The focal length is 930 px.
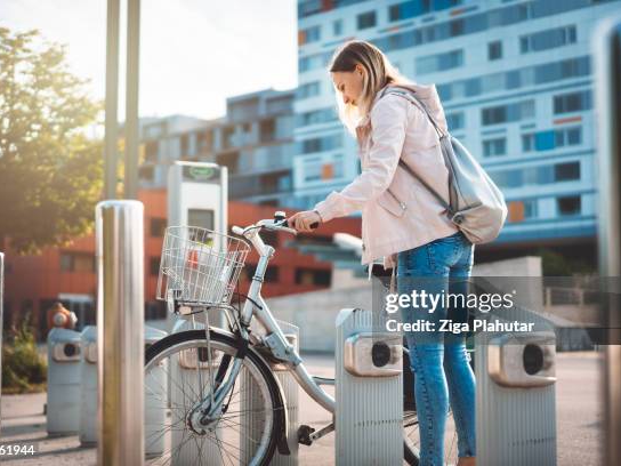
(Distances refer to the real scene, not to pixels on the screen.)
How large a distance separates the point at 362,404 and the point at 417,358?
50 cm

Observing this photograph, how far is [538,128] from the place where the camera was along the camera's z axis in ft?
169

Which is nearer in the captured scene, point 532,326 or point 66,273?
point 532,326

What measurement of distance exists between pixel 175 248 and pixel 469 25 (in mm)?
53108

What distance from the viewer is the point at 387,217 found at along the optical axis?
3840 mm

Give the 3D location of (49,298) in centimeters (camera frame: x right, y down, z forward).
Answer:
(-1312, 330, 4673)

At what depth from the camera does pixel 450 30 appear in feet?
182

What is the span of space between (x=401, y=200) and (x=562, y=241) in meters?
50.2

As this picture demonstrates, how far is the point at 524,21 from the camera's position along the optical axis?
170 feet

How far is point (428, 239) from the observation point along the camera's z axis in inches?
148

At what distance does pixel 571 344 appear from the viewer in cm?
2135

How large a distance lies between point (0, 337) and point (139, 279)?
1995 millimetres

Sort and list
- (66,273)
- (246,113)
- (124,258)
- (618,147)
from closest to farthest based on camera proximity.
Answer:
(618,147) → (124,258) → (66,273) → (246,113)

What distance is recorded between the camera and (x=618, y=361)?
136 centimetres

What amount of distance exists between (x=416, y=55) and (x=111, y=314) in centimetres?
5635

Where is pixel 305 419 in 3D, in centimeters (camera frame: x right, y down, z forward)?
(-3, 108, 536)

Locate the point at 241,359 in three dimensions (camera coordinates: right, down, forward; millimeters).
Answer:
(-305, 558, 4109)

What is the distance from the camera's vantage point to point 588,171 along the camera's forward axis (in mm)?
49206

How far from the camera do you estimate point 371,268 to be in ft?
13.9

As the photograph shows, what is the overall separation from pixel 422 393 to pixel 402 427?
69 centimetres

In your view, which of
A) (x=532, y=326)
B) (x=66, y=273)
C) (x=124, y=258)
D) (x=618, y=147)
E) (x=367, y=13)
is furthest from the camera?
(x=367, y=13)

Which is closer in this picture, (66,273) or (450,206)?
(450,206)

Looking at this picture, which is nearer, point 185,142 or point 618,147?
point 618,147
